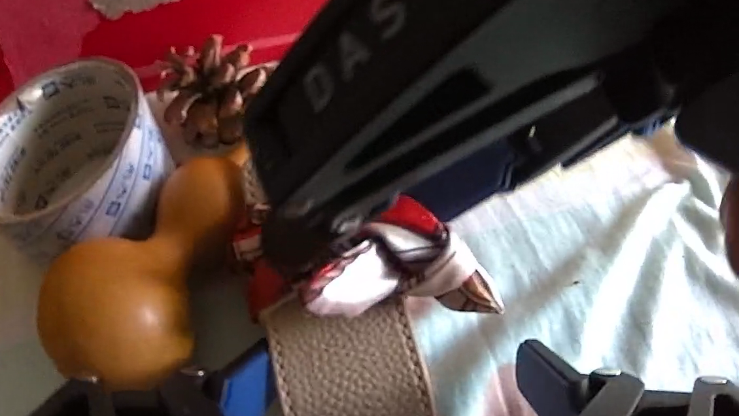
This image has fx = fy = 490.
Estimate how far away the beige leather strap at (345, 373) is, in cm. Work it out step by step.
Real size ~ 4.2 cm
Opposite edges: (277, 389), (420, 357)
Size in the image = sqrt((420 - 277)**2 + (389 - 357)**2) = 147 px
Distance = focal length * real size / size in the image = 490 * 4.2 / 147 = 14.0 cm
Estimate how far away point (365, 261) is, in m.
0.130
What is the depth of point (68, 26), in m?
0.178
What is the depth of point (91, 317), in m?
0.122
